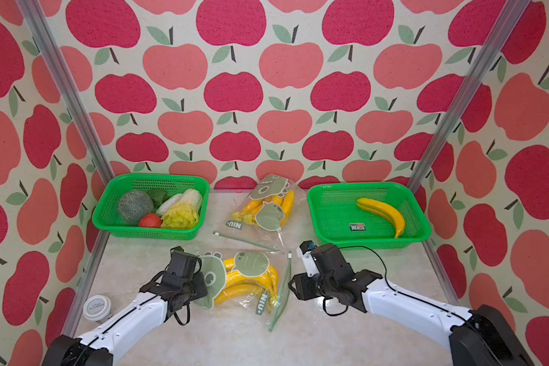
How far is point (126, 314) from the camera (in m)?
0.54
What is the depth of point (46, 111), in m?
0.86
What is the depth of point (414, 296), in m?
0.55
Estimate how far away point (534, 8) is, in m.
0.74
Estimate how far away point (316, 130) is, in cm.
108.4
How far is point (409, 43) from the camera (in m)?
0.86
